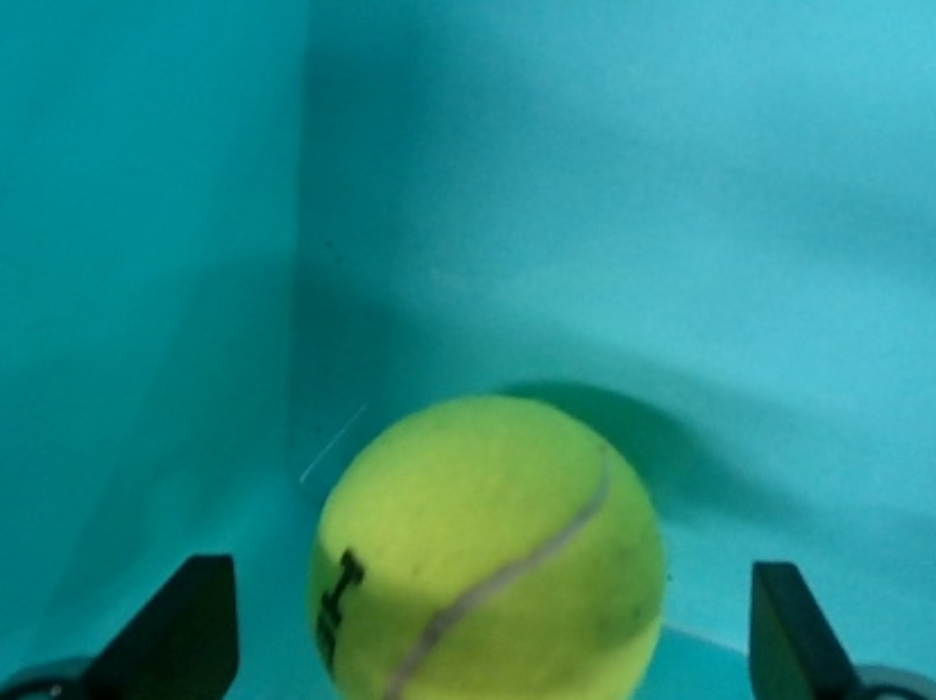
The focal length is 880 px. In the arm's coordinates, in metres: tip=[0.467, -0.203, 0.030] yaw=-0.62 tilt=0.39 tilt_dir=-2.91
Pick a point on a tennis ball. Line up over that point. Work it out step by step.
Tennis ball: pixel (490, 553)
Going straight down, the gripper lands at: (500, 581)
Gap right in the picture ≈ 0.002 m
Gap up in the picture ≈ 0.018 m
Picture right, in the arm's axes = (cos(yaw), sin(yaw)) = (cos(-0.62), sin(-0.62)) = (0.814, -0.581)
Picture up, in the arm's axes = (-sin(yaw), cos(yaw)) = (0.581, 0.814)
Move = gap right * picture right + gap up * picture up = 0.002 * (0.814, -0.581) + 0.018 * (0.581, 0.814) = (0.012, 0.013) m
New position = tip + move = (0.467, -0.203) + (0.012, 0.013) = (0.479, -0.190) m
Distance to move = sqrt(0.012^2 + 0.013^2) = 0.018 m
Already lined up (within 0.02 m)? 0.018 < 0.02, so yes
